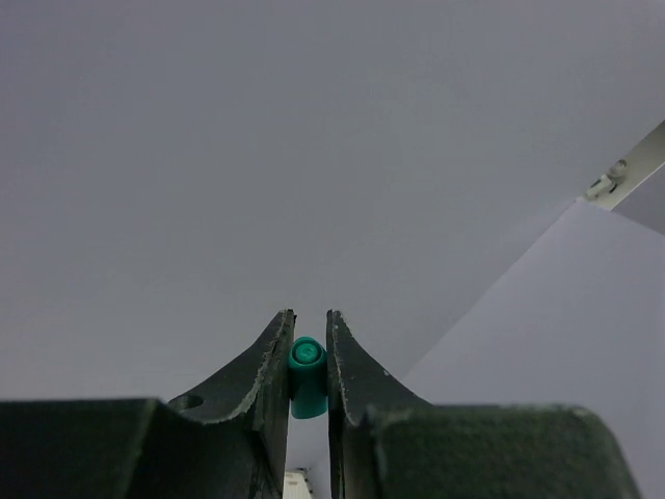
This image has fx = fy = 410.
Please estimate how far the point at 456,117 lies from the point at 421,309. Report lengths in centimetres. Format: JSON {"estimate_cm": 37.0}
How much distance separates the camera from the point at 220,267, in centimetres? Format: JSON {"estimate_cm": 58.5}
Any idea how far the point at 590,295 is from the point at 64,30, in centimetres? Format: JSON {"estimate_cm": 76.9}
